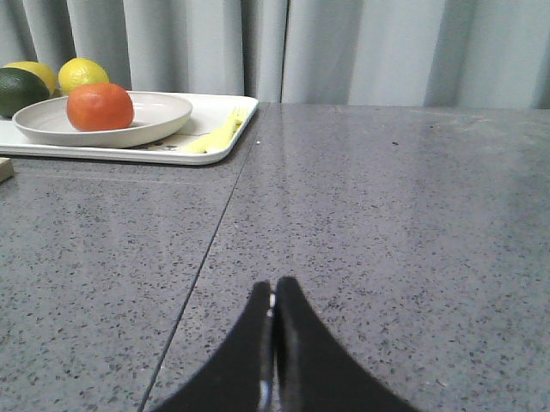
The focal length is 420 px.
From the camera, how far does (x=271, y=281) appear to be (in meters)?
0.261

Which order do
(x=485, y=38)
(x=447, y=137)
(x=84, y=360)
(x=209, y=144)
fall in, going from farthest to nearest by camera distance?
1. (x=485, y=38)
2. (x=447, y=137)
3. (x=209, y=144)
4. (x=84, y=360)

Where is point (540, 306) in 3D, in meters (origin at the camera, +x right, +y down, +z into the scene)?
(0.153, 0.063, 0.243)

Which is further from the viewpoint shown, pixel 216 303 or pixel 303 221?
pixel 303 221

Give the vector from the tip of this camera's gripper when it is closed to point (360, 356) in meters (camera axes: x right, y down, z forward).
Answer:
(0.040, 0.047, 0.092)

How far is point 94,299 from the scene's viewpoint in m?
0.244

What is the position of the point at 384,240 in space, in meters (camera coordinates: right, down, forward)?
(0.081, 0.032, 0.306)

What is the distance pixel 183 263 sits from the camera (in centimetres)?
27.6

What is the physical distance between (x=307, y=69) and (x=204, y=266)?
480mm

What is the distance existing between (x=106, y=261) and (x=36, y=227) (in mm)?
80

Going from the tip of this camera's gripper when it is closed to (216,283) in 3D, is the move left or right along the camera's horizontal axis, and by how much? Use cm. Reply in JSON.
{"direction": "left", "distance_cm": 3.7}

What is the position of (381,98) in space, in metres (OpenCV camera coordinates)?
(0.179, -0.160, 0.693)

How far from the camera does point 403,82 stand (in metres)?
0.676

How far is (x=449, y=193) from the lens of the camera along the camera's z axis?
38.0 cm

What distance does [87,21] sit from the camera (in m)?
0.682

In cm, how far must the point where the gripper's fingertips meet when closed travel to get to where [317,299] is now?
13.5

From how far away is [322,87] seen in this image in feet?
2.291

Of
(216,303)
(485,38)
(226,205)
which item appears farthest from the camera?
(485,38)

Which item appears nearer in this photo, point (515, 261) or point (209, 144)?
point (515, 261)

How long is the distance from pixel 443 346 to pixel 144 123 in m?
0.453

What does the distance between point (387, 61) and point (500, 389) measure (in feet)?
1.850

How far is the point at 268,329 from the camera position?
0.086 metres

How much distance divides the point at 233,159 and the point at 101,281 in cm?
22.3

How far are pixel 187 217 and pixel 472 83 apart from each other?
0.555 m

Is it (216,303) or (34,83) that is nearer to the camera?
(216,303)

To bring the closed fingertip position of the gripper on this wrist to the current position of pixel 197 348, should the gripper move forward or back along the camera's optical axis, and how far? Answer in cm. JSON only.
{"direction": "forward", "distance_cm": 9.6}

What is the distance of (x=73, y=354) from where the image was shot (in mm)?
208
